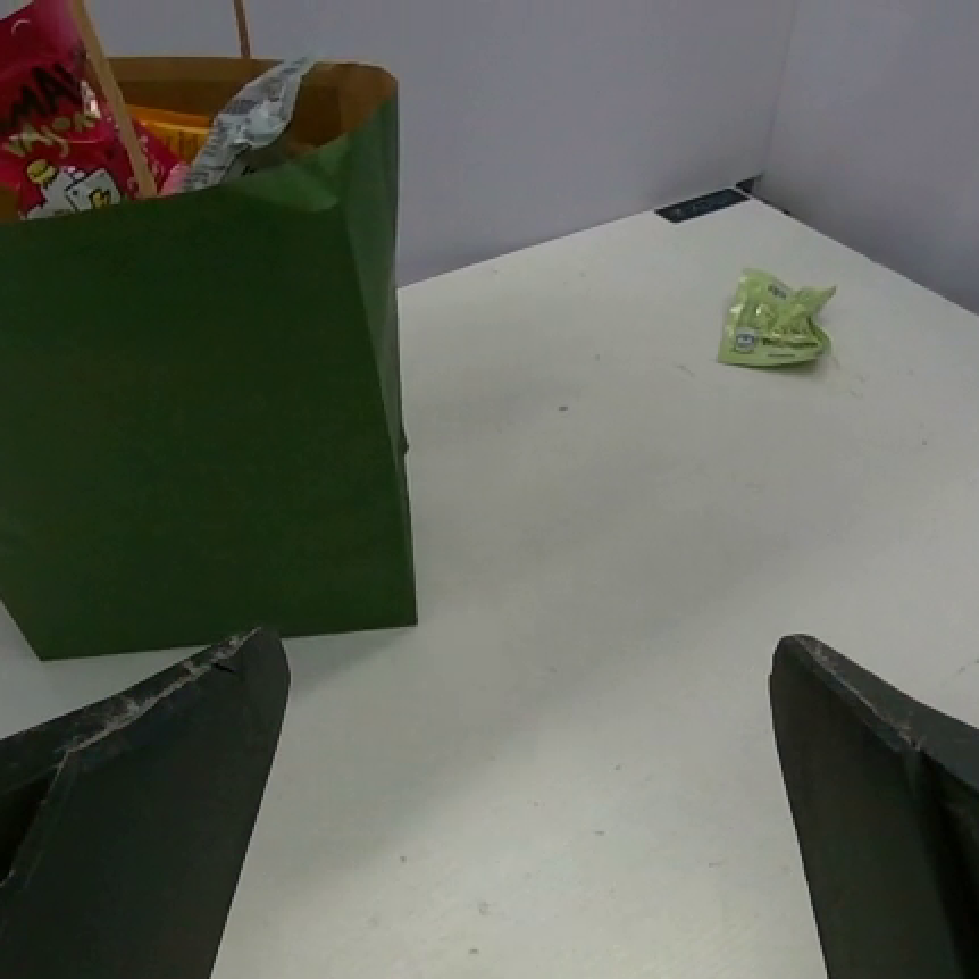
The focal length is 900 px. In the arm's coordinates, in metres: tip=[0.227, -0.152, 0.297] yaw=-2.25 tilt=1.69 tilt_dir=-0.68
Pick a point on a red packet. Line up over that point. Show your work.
Red packet: pixel (10, 96)
Spot straight below the gripper: below the picture
Gap right in the picture: about -0.198 m
Gap up in the picture: about 0.254 m
Picture right, in the arm's axes = (cos(yaw), sin(yaw)) = (cos(-2.25), sin(-2.25)) = (-0.628, -0.778)
Picture up, in the arm's axes = (-sin(yaw), cos(yaw)) = (0.778, -0.628)
Move = gap right * picture right + gap up * picture up = -0.198 * (-0.628, -0.778) + 0.254 * (0.778, -0.628) = (0.322, -0.005) m
New position = tip + move = (0.227, -0.152) + (0.322, -0.005) = (0.549, -0.157) m
Distance to move = sqrt(0.322^2 + (-0.005)^2) = 0.322 m
Lined up already (within 0.02 m)? 0.322 >= 0.02, so no
